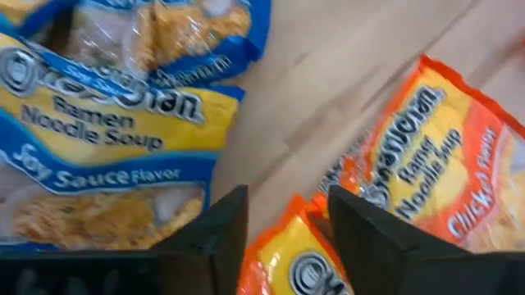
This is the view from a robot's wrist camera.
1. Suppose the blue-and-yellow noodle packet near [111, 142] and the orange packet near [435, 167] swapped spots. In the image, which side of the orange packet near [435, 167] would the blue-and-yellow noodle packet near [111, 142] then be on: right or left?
Right
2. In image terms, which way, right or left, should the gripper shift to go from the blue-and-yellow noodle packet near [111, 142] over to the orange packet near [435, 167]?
Right
